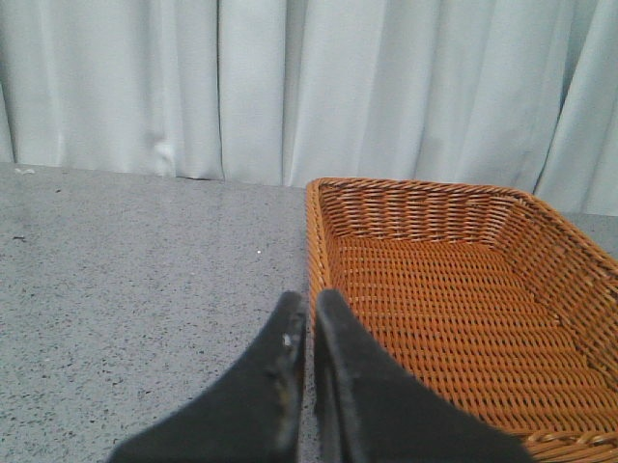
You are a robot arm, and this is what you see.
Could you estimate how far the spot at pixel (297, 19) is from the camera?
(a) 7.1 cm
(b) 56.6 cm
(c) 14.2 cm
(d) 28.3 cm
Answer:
b
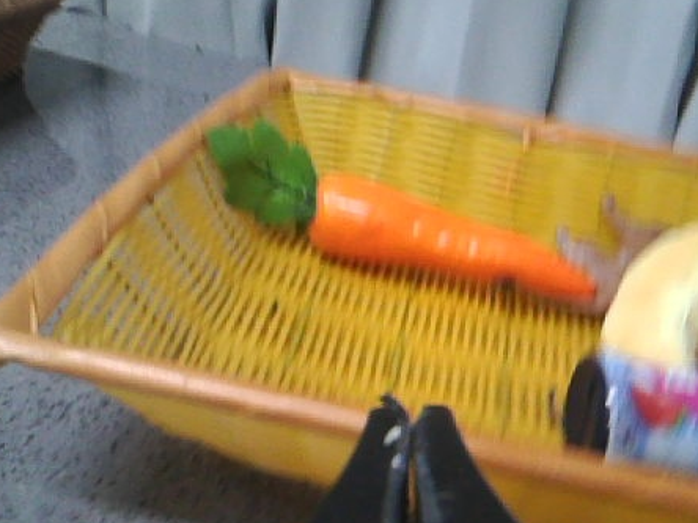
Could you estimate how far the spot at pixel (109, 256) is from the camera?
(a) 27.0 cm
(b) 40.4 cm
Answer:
a
